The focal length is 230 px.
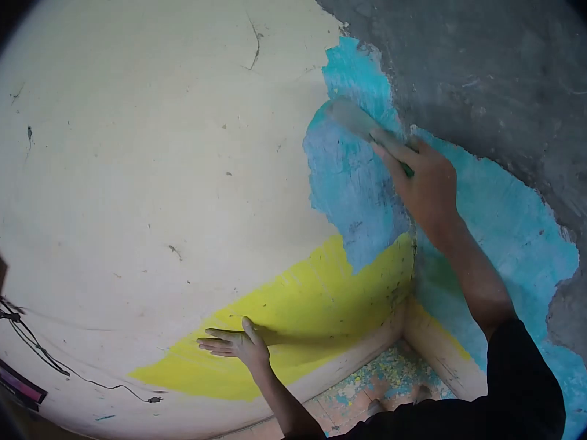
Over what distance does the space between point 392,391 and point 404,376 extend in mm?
129

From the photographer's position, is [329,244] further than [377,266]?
No

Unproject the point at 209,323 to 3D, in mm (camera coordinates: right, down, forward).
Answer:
(-171, 206, 398)

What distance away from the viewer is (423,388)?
3.262 feet

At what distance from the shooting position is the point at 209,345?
0.417m

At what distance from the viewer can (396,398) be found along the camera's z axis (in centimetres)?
101.1

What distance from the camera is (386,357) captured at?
4.067ft

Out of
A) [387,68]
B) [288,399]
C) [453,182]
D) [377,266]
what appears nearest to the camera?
[453,182]

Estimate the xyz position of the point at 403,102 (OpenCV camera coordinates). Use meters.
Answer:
(0.185, -0.203, 0.316)

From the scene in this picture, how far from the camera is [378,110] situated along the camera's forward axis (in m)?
0.315

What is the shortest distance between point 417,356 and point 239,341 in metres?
1.429

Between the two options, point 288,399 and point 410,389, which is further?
point 410,389

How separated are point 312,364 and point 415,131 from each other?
859mm

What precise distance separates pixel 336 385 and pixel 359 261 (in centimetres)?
126.5

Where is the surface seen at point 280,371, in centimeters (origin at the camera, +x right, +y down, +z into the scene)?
(-5.1, 53.4, 66.8)

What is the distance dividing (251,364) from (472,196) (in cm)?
55.4

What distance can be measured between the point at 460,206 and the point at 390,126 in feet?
0.677

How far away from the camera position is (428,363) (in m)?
1.078

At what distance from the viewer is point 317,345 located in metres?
0.672

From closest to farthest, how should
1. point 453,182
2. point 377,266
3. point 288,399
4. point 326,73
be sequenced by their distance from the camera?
point 453,182, point 326,73, point 288,399, point 377,266

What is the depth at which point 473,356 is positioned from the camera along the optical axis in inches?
20.47

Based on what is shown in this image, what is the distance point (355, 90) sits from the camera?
28.1cm
